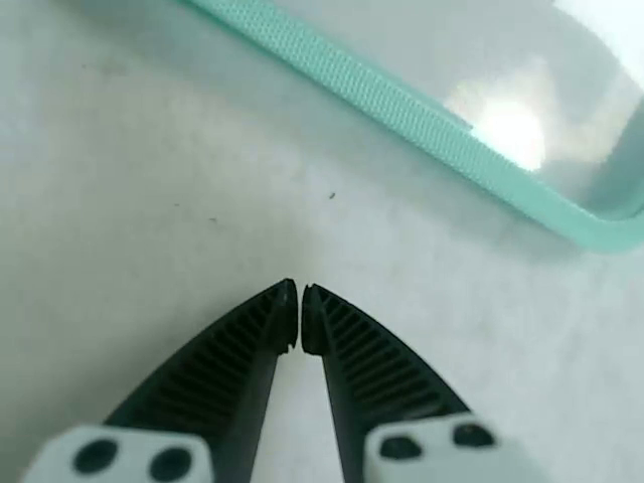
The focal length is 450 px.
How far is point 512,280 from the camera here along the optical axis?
15.6 centimetres

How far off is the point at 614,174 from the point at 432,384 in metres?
0.11

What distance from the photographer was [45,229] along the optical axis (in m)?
0.15

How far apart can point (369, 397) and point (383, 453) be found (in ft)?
0.05

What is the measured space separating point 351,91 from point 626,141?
0.320ft

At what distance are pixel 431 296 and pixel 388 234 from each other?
0.99 inches

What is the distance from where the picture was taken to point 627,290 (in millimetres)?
159

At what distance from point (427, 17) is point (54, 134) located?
13.1 centimetres

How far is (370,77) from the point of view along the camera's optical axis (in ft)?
0.49

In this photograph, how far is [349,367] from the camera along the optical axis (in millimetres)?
101

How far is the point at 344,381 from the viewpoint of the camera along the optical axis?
9.8 cm

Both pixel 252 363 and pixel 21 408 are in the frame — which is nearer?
pixel 252 363

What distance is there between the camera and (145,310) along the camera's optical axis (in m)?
0.15

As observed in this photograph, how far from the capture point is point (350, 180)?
0.15 m

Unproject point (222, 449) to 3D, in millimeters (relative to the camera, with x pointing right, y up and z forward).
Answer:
(-19, -36, 80)

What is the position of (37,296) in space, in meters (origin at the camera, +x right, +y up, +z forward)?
(-0.093, -0.017, 0.144)

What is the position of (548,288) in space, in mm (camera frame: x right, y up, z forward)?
(75, -16, 156)

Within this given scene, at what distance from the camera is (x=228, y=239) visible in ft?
0.49

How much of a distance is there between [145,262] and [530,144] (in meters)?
0.14

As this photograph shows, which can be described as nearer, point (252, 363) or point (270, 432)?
point (252, 363)
